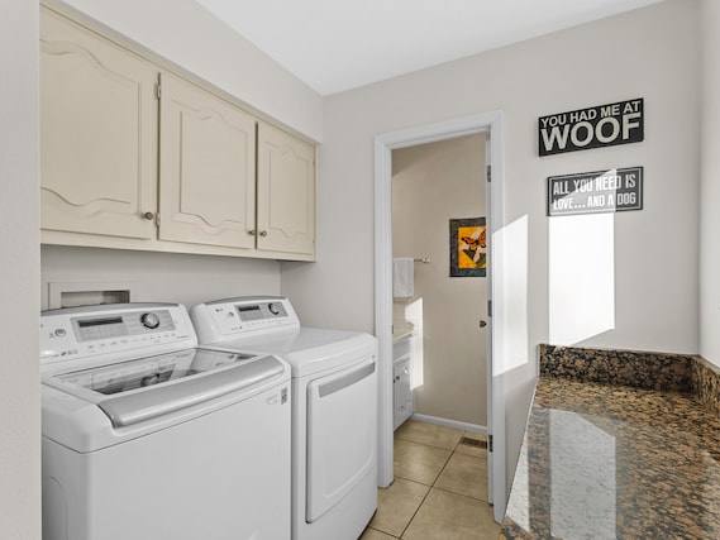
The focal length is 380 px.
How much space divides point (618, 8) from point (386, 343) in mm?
1903

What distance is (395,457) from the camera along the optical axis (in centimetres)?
259

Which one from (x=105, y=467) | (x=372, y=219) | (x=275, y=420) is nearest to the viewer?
(x=105, y=467)

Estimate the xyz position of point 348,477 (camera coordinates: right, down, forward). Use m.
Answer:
(-0.05, 0.92, 1.68)

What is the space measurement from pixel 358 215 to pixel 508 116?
3.09ft

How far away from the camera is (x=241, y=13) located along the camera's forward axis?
5.38 feet

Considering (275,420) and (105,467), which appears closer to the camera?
(105,467)

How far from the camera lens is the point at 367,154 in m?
2.26

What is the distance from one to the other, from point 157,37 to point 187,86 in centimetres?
20

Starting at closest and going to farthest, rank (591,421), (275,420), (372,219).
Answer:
(591,421)
(275,420)
(372,219)

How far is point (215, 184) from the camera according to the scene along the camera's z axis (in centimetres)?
172

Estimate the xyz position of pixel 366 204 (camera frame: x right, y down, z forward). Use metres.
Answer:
(0.04, -0.39, 2.26)

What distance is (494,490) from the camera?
192 centimetres

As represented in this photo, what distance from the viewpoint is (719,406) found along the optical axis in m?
1.16

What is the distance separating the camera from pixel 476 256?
119 inches

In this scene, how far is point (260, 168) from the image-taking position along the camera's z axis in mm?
1964

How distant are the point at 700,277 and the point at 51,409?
2169mm

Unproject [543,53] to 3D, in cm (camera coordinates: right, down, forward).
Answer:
(86, -102, 180)

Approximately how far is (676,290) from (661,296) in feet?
0.18

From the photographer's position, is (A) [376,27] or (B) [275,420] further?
(A) [376,27]

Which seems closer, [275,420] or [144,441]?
[144,441]

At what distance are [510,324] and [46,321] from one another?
1.87 metres

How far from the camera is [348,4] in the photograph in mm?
1595
